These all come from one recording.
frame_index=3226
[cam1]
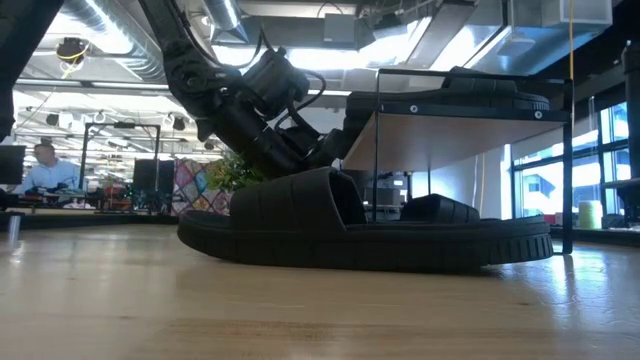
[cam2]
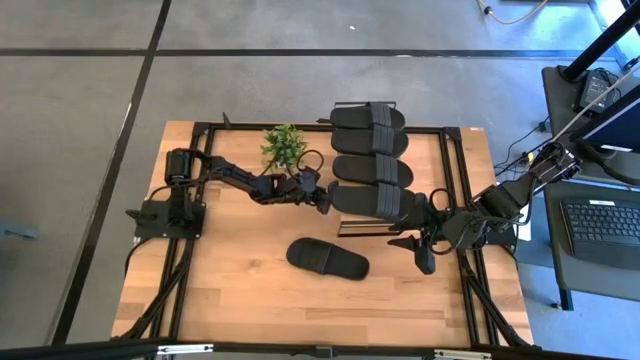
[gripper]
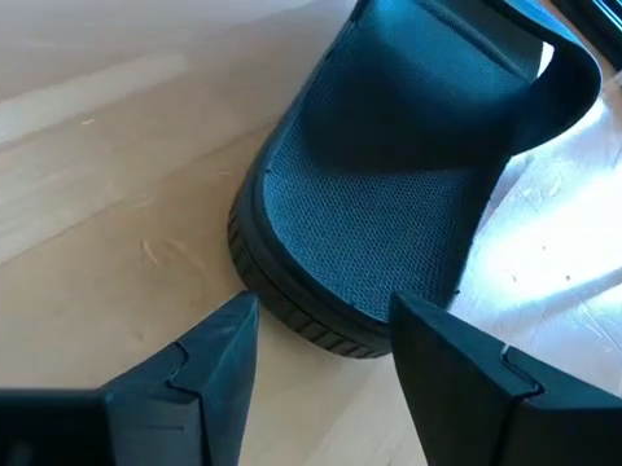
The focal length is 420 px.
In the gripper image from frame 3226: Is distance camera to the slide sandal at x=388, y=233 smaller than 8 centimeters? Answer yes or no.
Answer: No
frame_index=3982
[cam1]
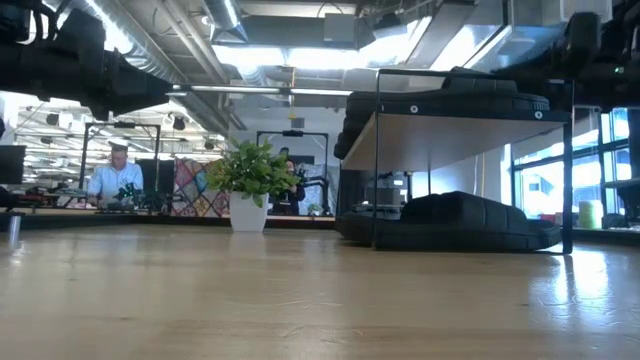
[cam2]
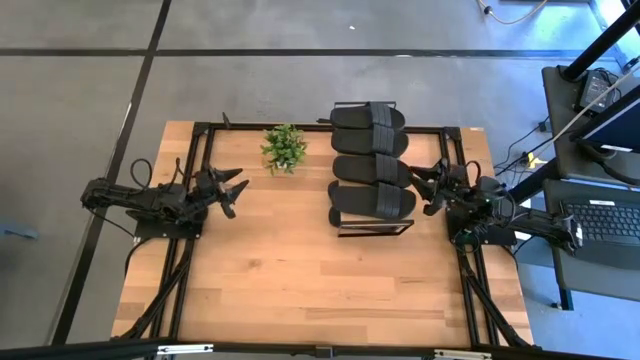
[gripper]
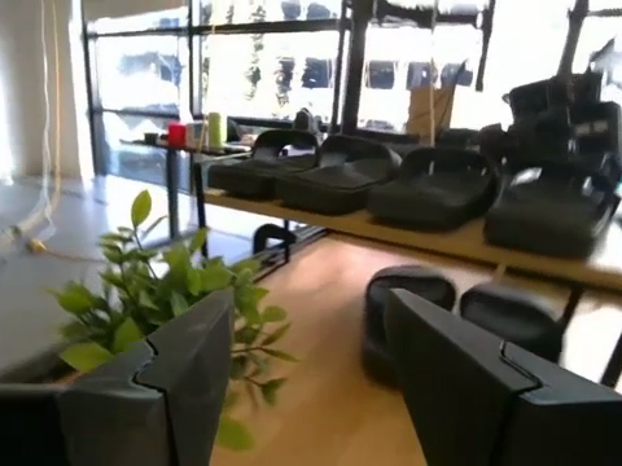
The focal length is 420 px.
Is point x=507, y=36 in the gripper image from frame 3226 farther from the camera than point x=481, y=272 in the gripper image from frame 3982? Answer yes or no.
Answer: No
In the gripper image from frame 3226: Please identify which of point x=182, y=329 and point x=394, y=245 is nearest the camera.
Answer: Point x=182, y=329
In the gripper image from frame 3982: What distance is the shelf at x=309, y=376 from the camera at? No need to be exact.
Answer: 39 centimeters
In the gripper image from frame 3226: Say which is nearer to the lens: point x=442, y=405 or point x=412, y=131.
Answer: Point x=442, y=405
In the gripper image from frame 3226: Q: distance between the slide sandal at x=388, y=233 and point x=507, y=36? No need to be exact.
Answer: 14 centimeters
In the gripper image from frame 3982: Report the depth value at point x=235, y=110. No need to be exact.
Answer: 368 centimeters
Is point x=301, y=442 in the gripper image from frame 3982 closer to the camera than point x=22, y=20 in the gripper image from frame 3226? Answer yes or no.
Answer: No
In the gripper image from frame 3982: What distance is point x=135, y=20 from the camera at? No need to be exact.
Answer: 381 centimeters
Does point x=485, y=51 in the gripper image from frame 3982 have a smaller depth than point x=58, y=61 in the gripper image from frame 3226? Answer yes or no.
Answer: No
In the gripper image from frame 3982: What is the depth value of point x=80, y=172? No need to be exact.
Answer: 418 centimeters
